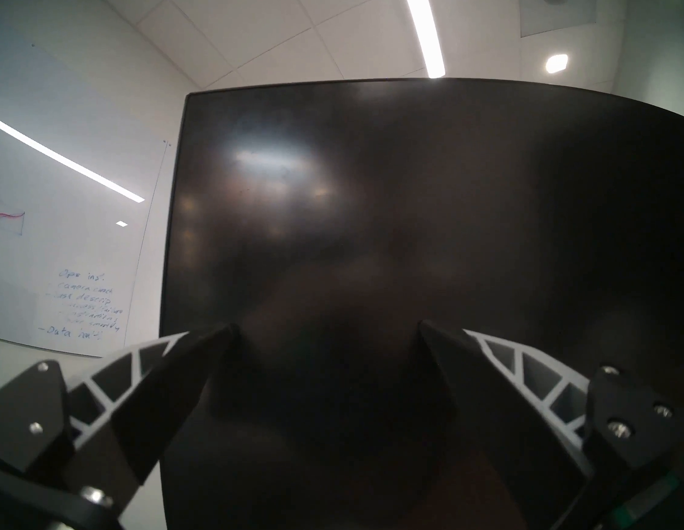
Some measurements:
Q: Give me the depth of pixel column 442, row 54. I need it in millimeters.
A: ~1771 mm.
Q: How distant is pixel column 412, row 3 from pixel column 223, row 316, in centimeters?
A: ~193.1 cm.
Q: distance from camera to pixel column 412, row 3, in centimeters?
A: ~135.6 cm.
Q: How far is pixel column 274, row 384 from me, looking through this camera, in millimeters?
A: ~116 mm.
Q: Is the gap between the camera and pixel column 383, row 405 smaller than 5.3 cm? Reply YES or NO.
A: NO.
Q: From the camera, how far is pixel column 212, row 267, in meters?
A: ~0.123 m.
